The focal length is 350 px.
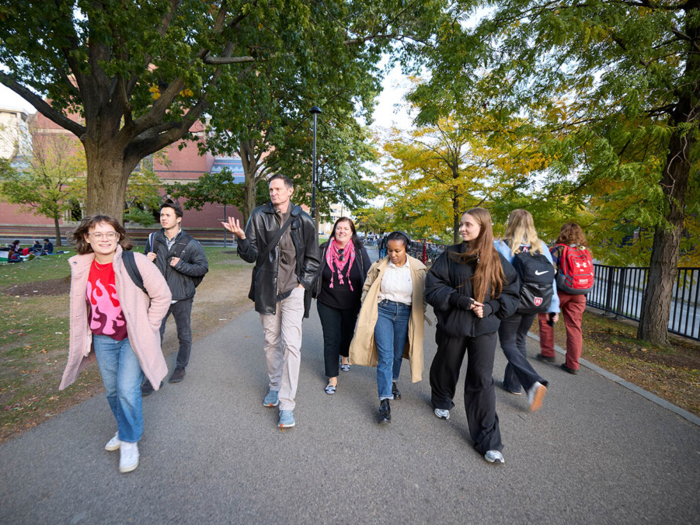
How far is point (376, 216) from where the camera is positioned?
55.2 feet

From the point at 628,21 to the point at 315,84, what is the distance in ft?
21.0

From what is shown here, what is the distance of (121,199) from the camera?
894 cm

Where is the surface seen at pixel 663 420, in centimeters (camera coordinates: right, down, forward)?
(308, 156, 362)

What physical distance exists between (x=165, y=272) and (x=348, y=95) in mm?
10593

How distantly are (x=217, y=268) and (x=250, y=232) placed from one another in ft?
46.5

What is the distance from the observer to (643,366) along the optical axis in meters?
5.29

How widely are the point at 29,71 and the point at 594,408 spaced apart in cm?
1393

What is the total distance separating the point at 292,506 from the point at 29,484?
5.89 ft

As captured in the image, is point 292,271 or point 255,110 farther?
point 255,110

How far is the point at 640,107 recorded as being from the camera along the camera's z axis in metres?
5.47

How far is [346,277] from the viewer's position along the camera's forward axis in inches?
158

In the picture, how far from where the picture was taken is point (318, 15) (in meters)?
8.05

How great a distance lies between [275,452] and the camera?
9.10ft

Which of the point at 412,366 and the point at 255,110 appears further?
the point at 255,110

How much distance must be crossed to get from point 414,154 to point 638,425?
1083 cm

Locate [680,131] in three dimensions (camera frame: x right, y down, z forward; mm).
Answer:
(4769, -1892, 5336)

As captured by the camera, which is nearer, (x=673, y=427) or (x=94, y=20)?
(x=673, y=427)

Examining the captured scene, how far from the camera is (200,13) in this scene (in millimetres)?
8381

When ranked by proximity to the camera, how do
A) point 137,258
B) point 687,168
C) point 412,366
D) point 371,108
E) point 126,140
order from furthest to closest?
1. point 371,108
2. point 126,140
3. point 687,168
4. point 412,366
5. point 137,258

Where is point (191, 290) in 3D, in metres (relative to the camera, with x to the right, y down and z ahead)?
(-1.88, 0.34, 4.07)

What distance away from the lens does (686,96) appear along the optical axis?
5617 mm

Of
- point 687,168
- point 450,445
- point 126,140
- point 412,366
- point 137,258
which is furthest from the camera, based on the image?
point 126,140
